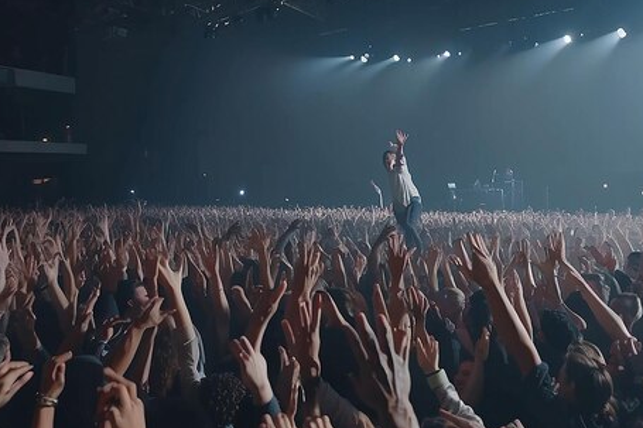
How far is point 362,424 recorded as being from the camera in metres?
2.30

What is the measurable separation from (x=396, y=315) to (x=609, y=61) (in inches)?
654

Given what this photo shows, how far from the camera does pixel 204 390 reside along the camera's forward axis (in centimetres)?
229

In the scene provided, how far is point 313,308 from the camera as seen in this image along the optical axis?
2521 mm

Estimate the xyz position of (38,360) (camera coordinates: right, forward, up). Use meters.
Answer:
(-1.46, 3.25, -0.76)

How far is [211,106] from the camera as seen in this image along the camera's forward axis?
795 inches

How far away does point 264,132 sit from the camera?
21.0 metres

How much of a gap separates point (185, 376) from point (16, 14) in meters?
18.5

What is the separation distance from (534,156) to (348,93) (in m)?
6.53

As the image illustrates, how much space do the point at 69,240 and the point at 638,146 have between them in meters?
15.2

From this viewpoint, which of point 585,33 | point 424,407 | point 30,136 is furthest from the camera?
point 30,136

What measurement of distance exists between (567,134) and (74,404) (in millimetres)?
17326

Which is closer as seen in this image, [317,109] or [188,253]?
[188,253]

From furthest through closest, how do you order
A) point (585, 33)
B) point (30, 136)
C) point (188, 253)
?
1. point (30, 136)
2. point (585, 33)
3. point (188, 253)

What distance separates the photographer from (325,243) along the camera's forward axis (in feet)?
26.3

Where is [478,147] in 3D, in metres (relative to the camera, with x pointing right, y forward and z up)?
(4.89, 19.16, 2.06)

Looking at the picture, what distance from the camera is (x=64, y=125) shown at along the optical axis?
19108 mm

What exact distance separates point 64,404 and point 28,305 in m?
1.12

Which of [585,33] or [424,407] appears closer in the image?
[424,407]

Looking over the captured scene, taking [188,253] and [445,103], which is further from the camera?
[445,103]

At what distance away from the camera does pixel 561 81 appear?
17655 millimetres

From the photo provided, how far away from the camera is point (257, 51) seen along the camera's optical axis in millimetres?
20467

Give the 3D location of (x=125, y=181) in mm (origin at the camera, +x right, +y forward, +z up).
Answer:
(-5973, 19275, 976)
